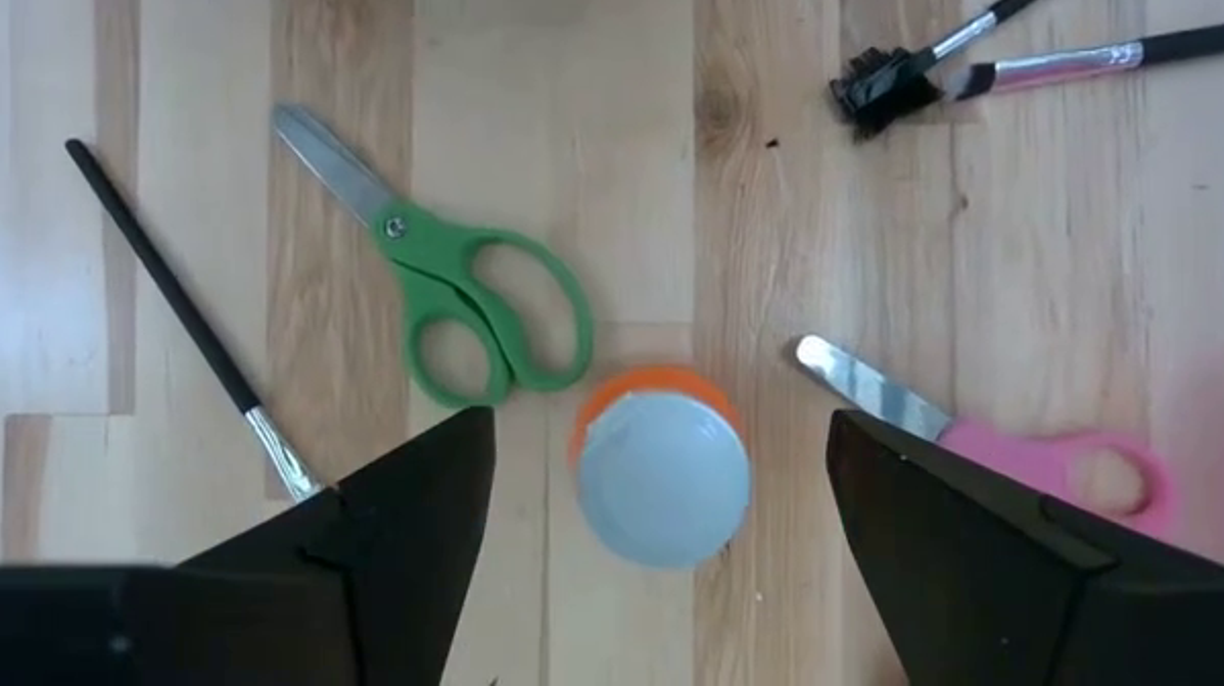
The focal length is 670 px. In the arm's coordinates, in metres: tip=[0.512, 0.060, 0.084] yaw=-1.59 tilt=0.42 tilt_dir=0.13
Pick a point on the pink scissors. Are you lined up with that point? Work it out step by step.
Pink scissors: at (1034, 460)
Going straight down, the gripper lands at: (664, 435)
Offset right in the picture ≈ 0.107 m
Offset up in the picture ≈ -0.015 m
Picture right, in the arm's axes = (cos(yaw), sin(yaw)) = (cos(-1.59), sin(-1.59)) = (-0.019, -1.000)
Picture up, in the arm's axes = (-sin(yaw), cos(yaw)) = (1.000, -0.019)
Move = offset right × picture right + offset up × picture up = 0.107 × (-0.019, -1.000) + (-0.015) × (1.000, -0.019) = (-0.017, -0.107) m
New position = tip + move = (0.512, 0.060) + (-0.017, -0.107) = (0.495, -0.047) m
Length of the move = √((-0.017)² + (-0.107)²) = 0.108 m
Lined up (within 0.02 m)? 0.108 ≥ 0.02, so no
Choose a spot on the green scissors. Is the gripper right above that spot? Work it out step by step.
Green scissors: at (430, 248)
Going straight down, the gripper lands at: (664, 435)
Offset right in the picture ≈ -0.068 m
Offset up in the picture ≈ 0.046 m
Picture right, in the arm's axes = (cos(yaw), sin(yaw)) = (cos(-1.59), sin(-1.59)) = (-0.019, -1.000)
Picture up, in the arm's axes = (-sin(yaw), cos(yaw)) = (1.000, -0.019)
Move = offset right × picture right + offset up × picture up = -0.068 × (-0.019, -1.000) + 0.046 × (1.000, -0.019) = (0.047, 0.067) m
New position = tip + move = (0.512, 0.060) + (0.047, 0.067) = (0.559, 0.127) m
Length of the move = √(0.047² + 0.067²) = 0.082 m
Lined up (within 0.02 m)? 0.082 ≥ 0.02, so no
